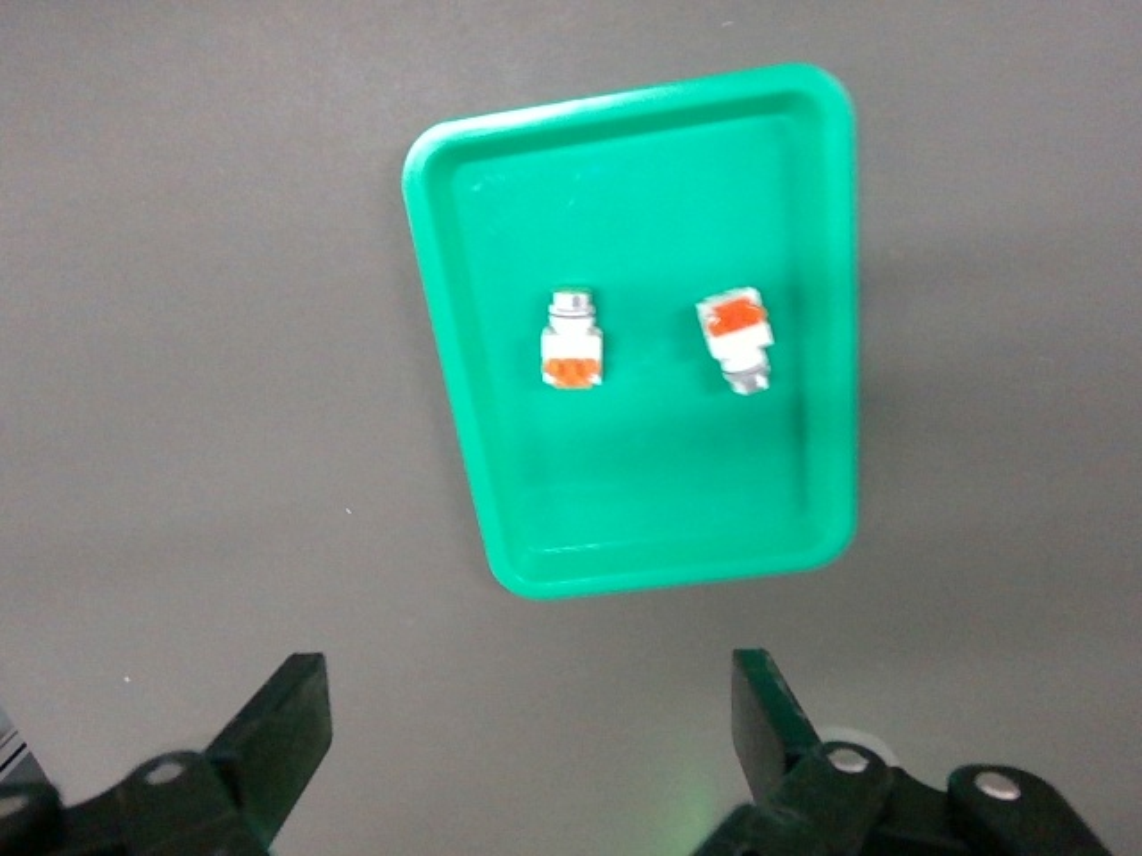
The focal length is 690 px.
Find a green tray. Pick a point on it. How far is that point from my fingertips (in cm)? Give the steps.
Where the fingertips would meet: pixel (533, 696), depth ≈ 16.4 cm
Green tray: pixel (661, 197), depth ≈ 43.7 cm
Forward = object depth - fingertip depth = 43.7 - 16.4 = 27.3 cm
Right of the fingertips ≈ 6.4 cm
Down from the fingertips ≈ -21.3 cm
Distance = √(forward² + right² + down²) = √(27.3² + 6.4² + (-21.3)²) = 35.2 cm
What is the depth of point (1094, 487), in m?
0.503
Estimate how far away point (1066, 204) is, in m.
0.431
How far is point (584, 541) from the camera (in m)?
0.531
